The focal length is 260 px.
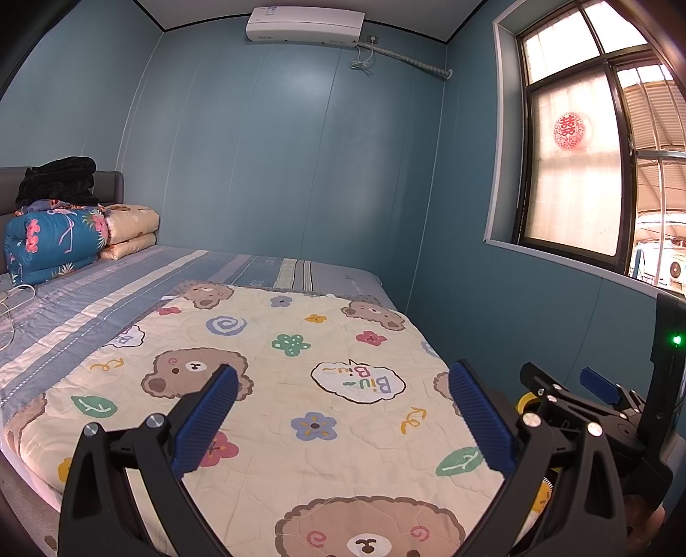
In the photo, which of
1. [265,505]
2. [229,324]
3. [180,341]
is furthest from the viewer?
[229,324]

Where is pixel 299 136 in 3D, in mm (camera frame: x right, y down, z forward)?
(-318, -1122, 1649)

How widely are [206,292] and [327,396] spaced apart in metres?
0.61

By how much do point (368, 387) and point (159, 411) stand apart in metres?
0.41

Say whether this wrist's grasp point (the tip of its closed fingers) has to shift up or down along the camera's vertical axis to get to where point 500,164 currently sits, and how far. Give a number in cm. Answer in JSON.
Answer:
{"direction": "up", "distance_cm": 65.1}

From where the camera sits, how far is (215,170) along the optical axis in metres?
1.67

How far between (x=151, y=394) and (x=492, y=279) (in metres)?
1.23

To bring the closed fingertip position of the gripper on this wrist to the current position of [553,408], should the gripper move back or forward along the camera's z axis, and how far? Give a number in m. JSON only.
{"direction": "back", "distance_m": 0.025}

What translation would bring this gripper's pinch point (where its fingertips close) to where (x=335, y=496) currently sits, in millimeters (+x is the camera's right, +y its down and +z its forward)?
(-9, 228, 131)

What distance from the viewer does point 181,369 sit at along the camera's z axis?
454 millimetres

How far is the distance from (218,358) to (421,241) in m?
1.72

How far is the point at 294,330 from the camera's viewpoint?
71.2 cm

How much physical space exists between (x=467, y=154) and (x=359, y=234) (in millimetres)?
947

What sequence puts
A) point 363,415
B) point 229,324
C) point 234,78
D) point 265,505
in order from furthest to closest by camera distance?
point 234,78
point 229,324
point 363,415
point 265,505

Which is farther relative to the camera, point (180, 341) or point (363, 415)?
point (180, 341)

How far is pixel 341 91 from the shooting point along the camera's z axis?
1.56 m

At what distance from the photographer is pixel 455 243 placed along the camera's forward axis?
140.3cm

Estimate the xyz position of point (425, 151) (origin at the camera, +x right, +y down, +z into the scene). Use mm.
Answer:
(619, -1061, 1722)

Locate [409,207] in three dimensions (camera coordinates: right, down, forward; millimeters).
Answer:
(489, -624, 1840)

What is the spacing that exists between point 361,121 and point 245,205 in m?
1.05

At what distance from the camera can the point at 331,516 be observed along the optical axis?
0.749 ft

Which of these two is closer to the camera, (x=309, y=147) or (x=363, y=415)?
(x=363, y=415)

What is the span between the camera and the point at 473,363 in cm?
107.3

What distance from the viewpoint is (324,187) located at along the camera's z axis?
176.8 centimetres

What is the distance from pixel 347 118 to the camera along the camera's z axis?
162.7 centimetres

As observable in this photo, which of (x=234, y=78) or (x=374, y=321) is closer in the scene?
(x=374, y=321)

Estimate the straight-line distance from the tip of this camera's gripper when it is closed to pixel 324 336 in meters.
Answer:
0.59
